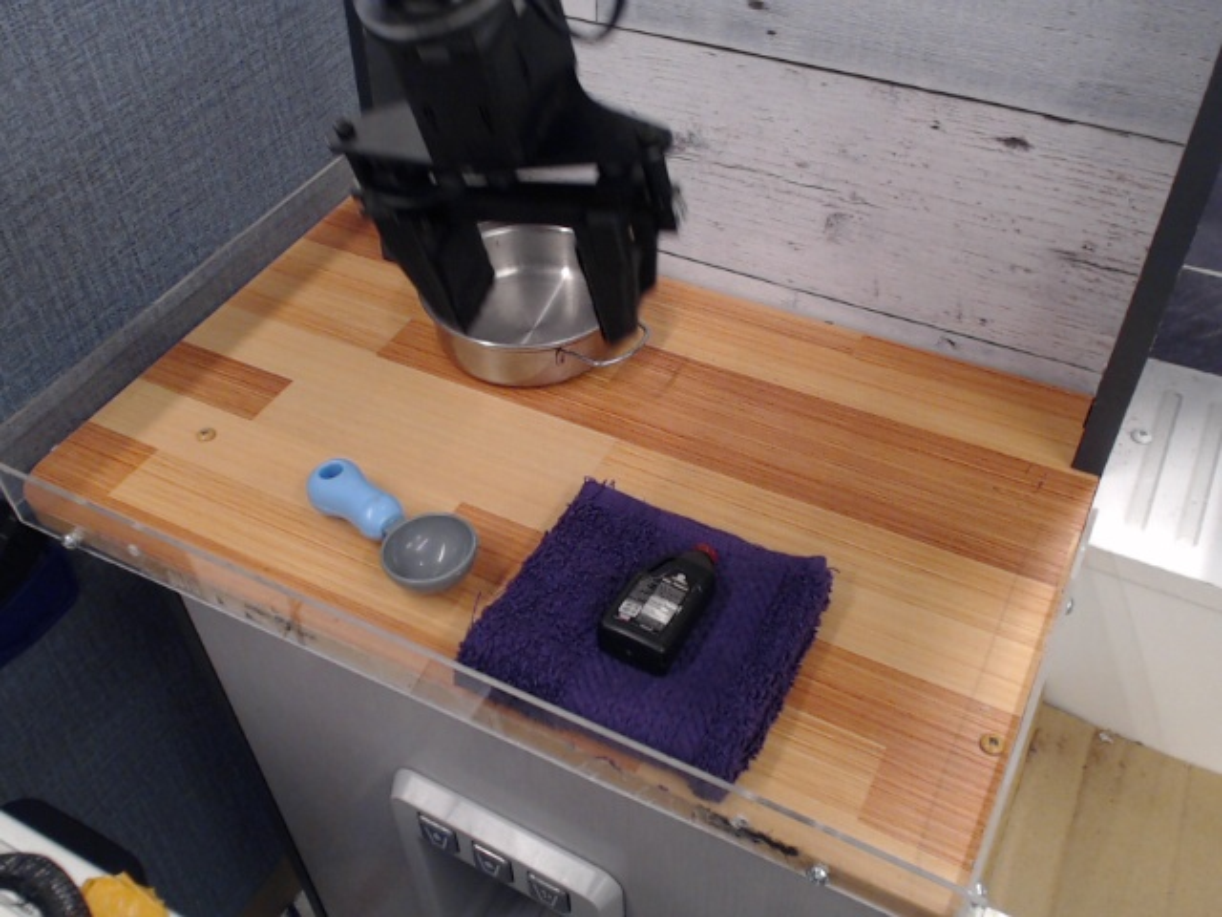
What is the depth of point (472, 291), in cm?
36.8
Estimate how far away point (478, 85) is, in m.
0.29
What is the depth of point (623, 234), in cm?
31.0
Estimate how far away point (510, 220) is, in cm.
33.1
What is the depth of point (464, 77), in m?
0.29
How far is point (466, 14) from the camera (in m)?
0.27
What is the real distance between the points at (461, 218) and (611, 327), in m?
0.05
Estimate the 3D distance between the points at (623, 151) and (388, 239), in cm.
8.2
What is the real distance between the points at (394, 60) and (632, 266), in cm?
8.2
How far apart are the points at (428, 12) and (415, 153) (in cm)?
5.1
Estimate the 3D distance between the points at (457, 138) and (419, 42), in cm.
3.5
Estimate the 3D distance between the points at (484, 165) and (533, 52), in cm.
3.2
